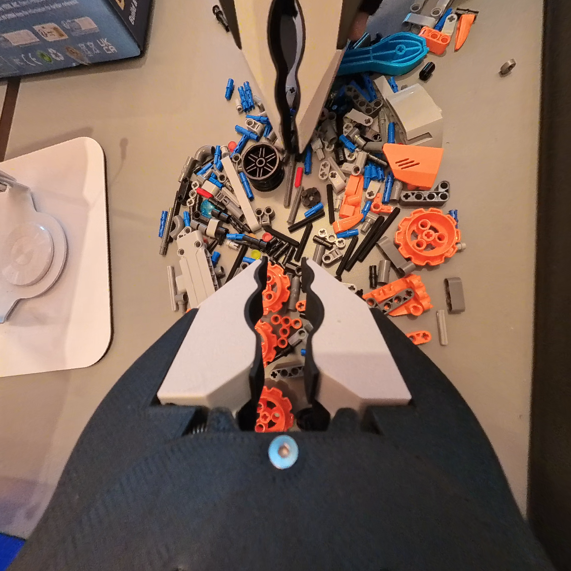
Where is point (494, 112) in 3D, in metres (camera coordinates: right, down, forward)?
(0.150, -0.124, 0.172)

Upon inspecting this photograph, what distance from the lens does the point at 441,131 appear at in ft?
0.540

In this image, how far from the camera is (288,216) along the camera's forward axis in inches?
7.50

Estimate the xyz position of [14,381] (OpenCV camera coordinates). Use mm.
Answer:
(-264, 93, 233)

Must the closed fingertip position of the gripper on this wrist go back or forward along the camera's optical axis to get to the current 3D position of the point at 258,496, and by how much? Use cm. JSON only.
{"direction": "back", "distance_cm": 10.8}

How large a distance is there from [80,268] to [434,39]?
35.0 centimetres

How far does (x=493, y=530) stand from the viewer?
0.130 feet

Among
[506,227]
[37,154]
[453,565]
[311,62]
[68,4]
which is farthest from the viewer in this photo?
[37,154]

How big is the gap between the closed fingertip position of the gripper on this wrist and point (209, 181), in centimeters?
11.4

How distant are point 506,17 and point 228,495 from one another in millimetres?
321

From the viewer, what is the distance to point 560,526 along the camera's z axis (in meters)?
0.131

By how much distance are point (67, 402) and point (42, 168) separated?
0.237m

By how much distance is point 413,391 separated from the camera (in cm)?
6.5

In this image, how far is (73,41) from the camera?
0.752 ft

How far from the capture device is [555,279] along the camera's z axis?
14.6 cm

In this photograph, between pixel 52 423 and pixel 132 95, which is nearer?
pixel 52 423

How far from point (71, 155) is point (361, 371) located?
0.333 meters

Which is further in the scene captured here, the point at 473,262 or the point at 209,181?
the point at 209,181

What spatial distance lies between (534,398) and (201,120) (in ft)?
1.081

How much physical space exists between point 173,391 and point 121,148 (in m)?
0.270

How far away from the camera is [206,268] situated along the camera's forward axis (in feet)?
0.615

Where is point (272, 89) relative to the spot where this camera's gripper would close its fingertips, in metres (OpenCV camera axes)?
(-0.009, -0.111, 0.003)

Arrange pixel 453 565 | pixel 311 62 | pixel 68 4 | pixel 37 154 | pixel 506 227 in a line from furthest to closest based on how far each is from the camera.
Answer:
pixel 37 154
pixel 68 4
pixel 506 227
pixel 311 62
pixel 453 565

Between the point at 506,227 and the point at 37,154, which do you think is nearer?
the point at 506,227

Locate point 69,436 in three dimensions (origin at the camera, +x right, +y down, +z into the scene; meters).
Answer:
(-0.193, 0.135, 0.214)

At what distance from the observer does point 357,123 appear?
0.186 m

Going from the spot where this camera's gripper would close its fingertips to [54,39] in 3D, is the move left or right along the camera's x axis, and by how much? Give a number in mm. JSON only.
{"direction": "left", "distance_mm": 221}
